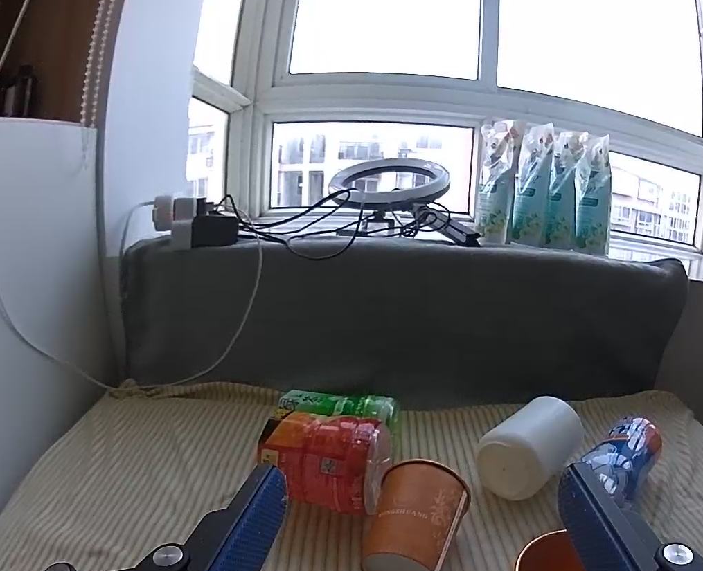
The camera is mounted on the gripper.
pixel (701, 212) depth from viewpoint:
46.0 in
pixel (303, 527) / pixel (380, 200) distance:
22.6 in
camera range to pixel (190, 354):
22.2 in
